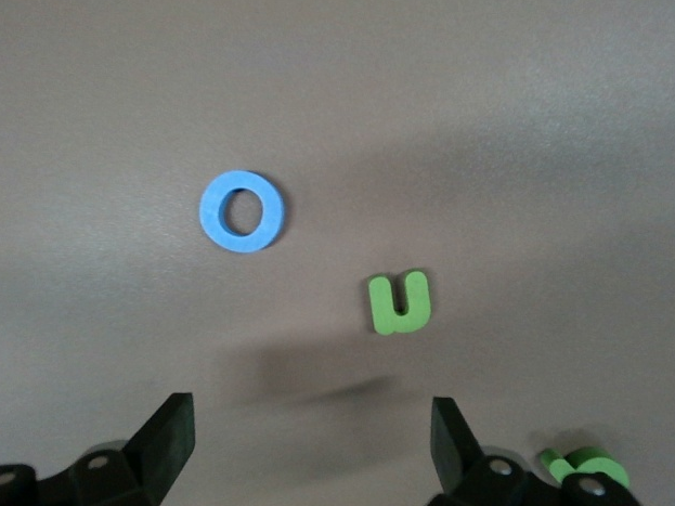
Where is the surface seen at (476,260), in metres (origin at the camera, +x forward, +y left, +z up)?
(0.169, -0.056, -0.003)

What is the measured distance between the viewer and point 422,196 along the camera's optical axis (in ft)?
0.55

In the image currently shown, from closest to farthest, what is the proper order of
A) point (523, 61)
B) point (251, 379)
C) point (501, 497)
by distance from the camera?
point (501, 497)
point (523, 61)
point (251, 379)

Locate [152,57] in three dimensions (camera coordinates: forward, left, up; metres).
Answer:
(0.163, 0.072, 0.076)

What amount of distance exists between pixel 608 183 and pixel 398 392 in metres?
0.12

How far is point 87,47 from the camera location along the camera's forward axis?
16.3cm

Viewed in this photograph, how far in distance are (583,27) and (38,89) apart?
0.21 metres

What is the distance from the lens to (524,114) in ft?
0.53

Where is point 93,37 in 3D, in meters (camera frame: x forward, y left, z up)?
(0.163, 0.094, 0.083)

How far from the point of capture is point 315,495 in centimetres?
18.5

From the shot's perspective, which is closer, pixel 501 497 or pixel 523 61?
pixel 501 497

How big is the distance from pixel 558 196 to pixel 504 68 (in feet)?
0.18

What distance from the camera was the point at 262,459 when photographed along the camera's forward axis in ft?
0.60

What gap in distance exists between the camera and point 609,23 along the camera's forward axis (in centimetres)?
15.6

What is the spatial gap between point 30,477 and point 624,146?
21.6 centimetres

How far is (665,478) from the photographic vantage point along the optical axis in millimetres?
179

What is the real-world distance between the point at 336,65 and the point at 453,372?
0.434ft

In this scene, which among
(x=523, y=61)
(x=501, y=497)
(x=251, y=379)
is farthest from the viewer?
(x=251, y=379)

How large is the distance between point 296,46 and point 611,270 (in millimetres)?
153

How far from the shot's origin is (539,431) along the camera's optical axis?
17.8 centimetres

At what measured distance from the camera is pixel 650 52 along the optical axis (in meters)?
0.16

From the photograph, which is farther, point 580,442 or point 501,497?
point 580,442
